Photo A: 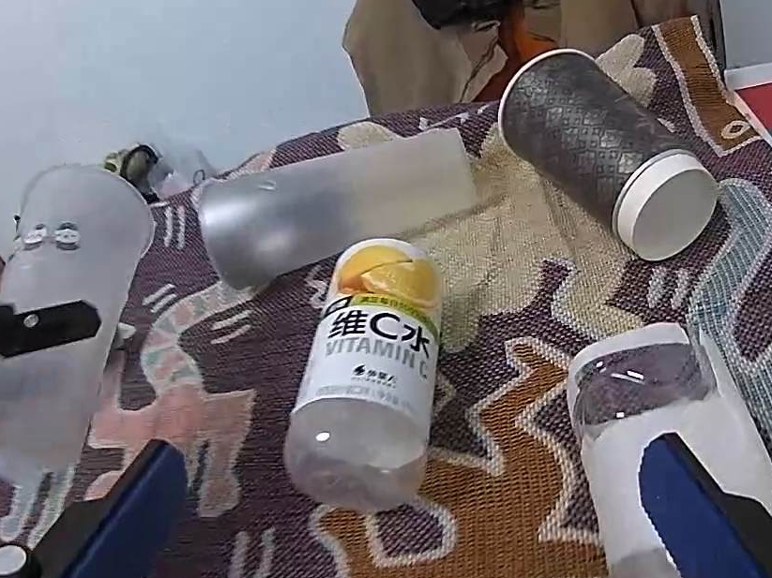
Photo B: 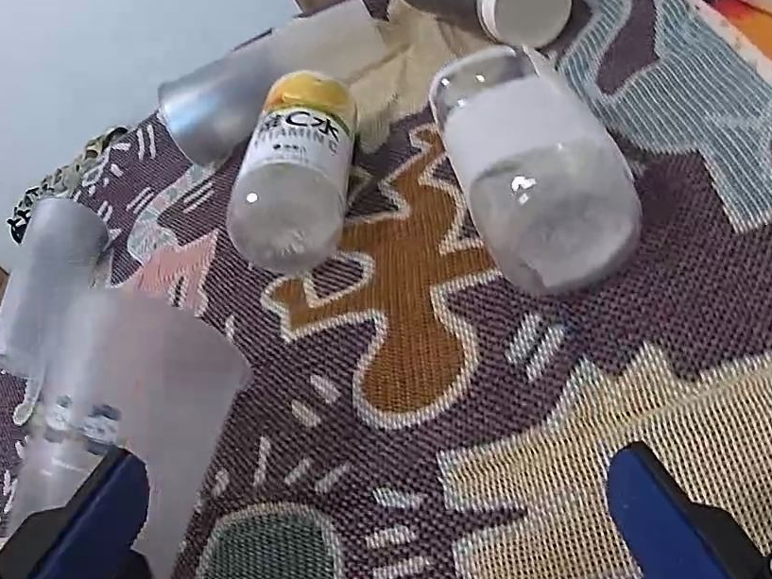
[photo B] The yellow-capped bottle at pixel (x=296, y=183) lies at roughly 0.296 meters from the camera.
